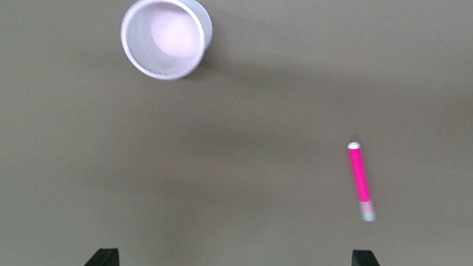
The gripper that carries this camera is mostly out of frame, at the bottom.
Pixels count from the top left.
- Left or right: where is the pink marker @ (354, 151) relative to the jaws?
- Right.
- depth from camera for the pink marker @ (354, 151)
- 22.4 in.
